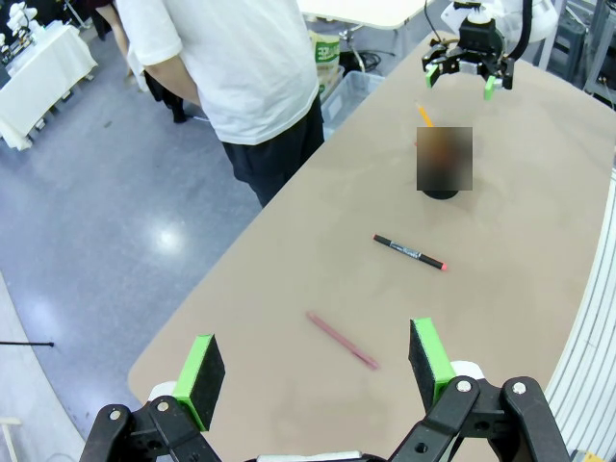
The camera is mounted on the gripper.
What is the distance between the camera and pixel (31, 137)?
Roughly 286 cm.

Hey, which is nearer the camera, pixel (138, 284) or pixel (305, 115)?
Pixel (305, 115).

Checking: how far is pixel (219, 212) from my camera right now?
Roughly 186 cm.

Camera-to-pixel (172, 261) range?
Roughly 177 cm.

